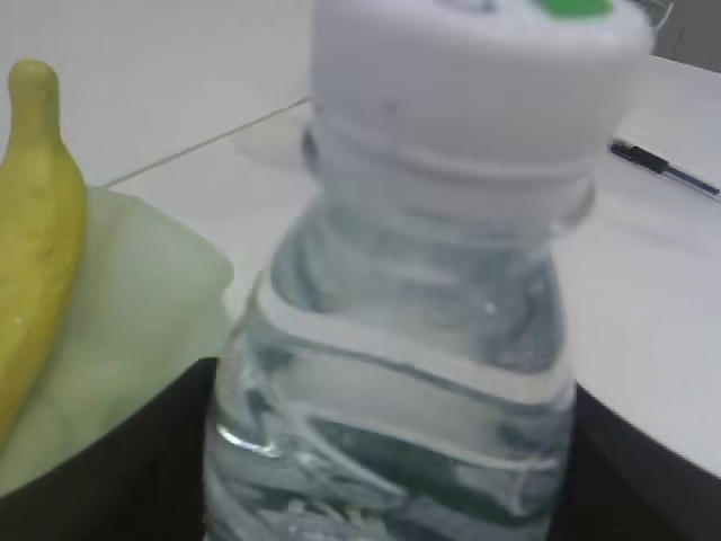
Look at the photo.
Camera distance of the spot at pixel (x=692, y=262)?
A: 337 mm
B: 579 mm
A
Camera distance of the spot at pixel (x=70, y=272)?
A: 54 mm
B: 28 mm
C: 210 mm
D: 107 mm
C
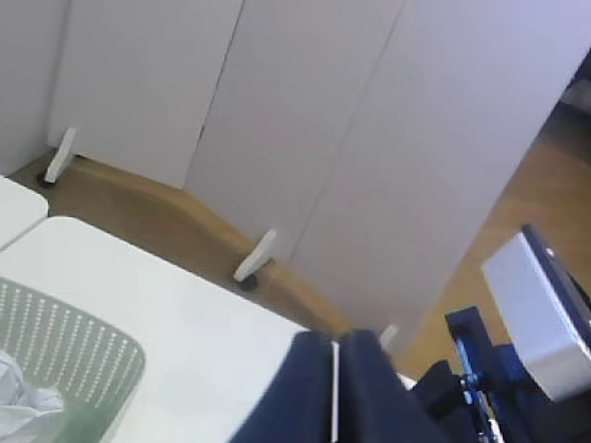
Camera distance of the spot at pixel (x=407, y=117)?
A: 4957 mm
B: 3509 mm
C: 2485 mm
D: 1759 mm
D
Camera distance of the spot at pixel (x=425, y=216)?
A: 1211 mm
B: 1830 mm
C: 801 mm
B
